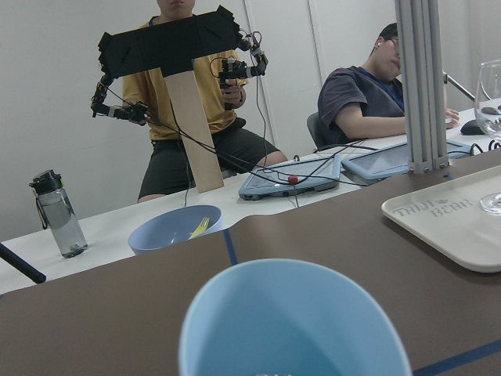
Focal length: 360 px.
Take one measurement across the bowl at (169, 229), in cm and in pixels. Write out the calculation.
True size ≈ 19.6 cm
Edges: (128, 241), (221, 212)
Size in the image = √((221 - 128)² + (241 - 212)²) = 97 px
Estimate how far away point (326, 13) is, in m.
2.430
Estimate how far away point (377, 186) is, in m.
0.671
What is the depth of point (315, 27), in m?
2.435
